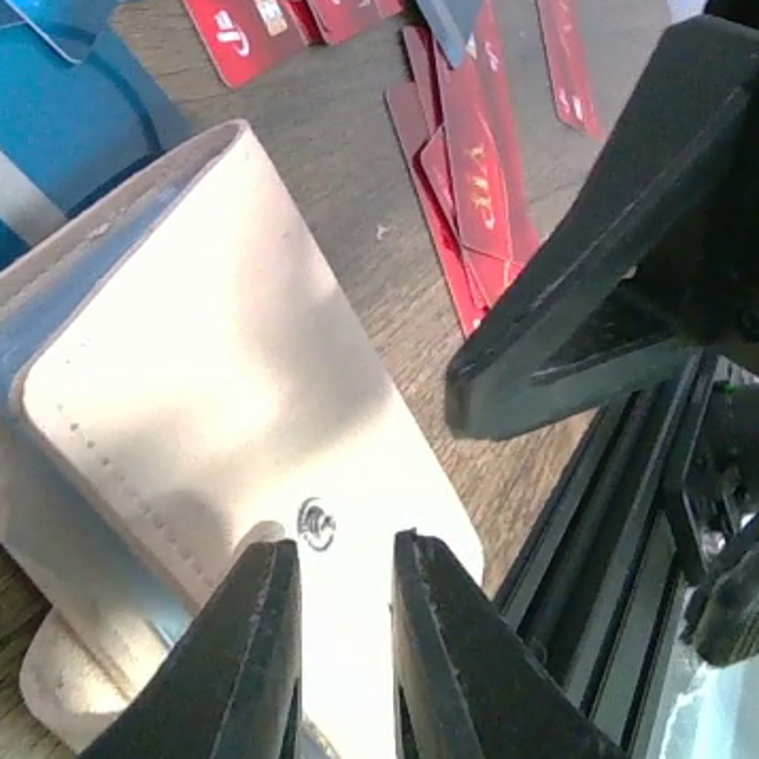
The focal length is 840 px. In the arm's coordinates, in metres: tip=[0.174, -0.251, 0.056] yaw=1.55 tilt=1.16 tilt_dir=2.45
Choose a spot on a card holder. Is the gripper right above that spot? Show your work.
Card holder: at (203, 400)
Where the gripper would land: (132, 593)
Error right in the picture ≈ -0.001 m
Error up in the picture ≈ 0.026 m
Picture right, in the arm's axes = (cos(yaw), sin(yaw)) = (cos(1.55), sin(1.55)) = (0.021, 1.000)
Picture up, in the arm's axes = (-sin(yaw), cos(yaw)) = (-1.000, 0.021)
Move = error right × picture right + error up × picture up = -0.001 × (0.021, 1.000) + 0.026 × (-1.000, 0.021) = (-0.026, 0.000) m
New position = tip + move = (0.174, -0.251) + (-0.026, 0.000) = (0.148, -0.251) m
Length of the move = √((-0.026)² + 0.000²) = 0.026 m
Lined up (within 0.02 m)? 0.026 ≥ 0.02, so no
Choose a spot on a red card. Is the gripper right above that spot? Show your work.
Red card: at (562, 43)
Where the gripper would land: (132, 593)
Error right in the picture ≈ 0.227 m
Error up in the picture ≈ 0.234 m
Picture right, in the arm's axes = (cos(yaw), sin(yaw)) = (cos(1.55), sin(1.55)) = (0.021, 1.000)
Picture up, in the arm's axes = (-sin(yaw), cos(yaw)) = (-1.000, 0.021)
Move = error right × picture right + error up × picture up = 0.227 × (0.021, 1.000) + 0.234 × (-1.000, 0.021) = (-0.229, 0.232) m
New position = tip + move = (0.174, -0.251) + (-0.229, 0.232) = (-0.055, -0.019) m
Length of the move = √((-0.229)² + 0.232²) = 0.326 m
Lined up (within 0.02 m)? 0.326 ≥ 0.02, so no
